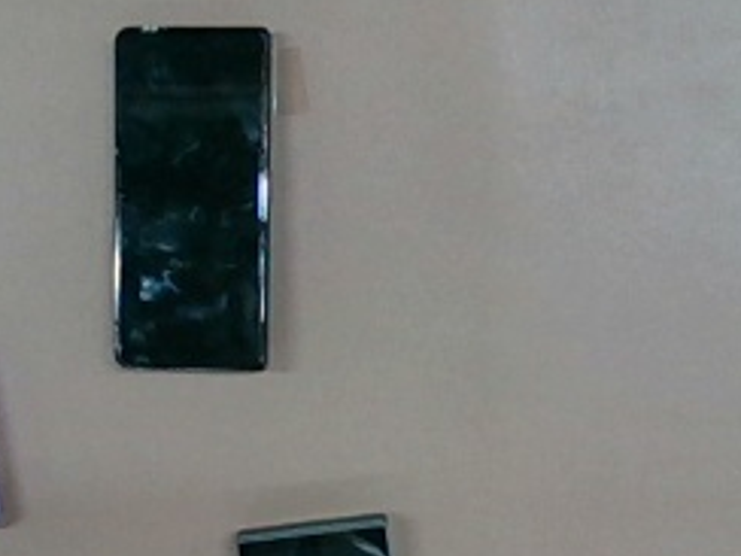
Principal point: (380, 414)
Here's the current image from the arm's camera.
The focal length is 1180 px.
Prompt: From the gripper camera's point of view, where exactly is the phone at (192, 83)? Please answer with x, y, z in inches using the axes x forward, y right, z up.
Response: 21.2, -3.4, 6.0

